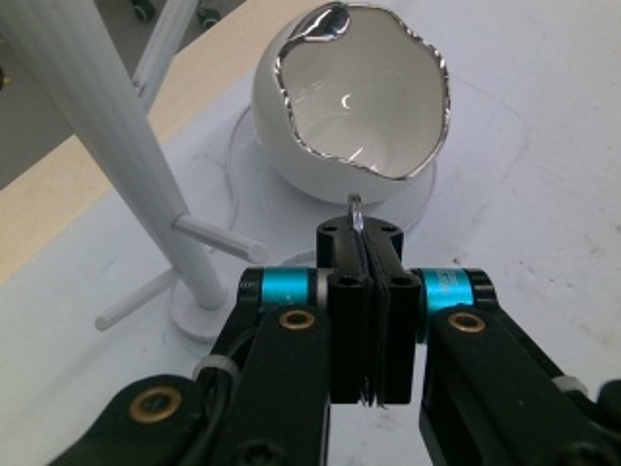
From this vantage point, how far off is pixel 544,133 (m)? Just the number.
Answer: 0.380
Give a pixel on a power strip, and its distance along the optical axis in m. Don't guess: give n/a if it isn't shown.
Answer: n/a
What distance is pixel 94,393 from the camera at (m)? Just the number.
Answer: 0.264
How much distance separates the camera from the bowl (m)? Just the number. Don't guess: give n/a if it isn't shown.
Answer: 0.324
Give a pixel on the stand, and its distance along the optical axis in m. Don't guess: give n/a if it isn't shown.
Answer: 111,166, 0.128 metres
